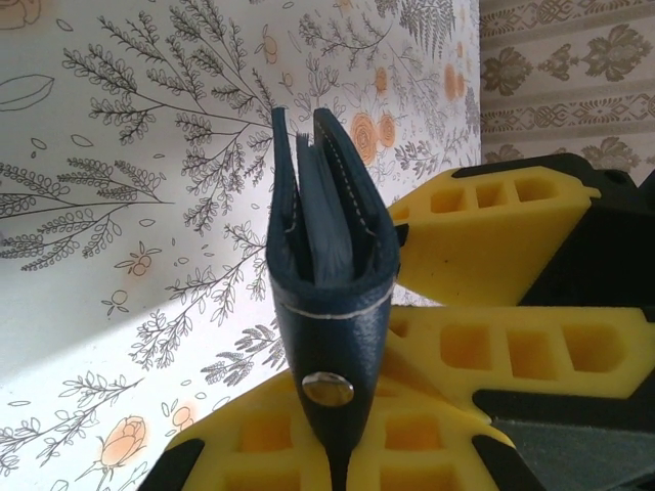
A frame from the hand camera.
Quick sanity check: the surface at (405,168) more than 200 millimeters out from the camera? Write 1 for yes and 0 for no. 1
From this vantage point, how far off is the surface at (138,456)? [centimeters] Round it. The surface at (138,456) sits about 16 centimeters away.
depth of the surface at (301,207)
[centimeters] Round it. The camera is 7 centimeters from the surface at (301,207).
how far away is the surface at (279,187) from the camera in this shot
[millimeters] Looks like 66 millimeters.
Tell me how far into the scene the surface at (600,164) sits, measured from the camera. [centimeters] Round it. Roughly 56 centimeters.
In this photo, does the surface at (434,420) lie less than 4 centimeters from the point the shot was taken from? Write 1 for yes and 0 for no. 0
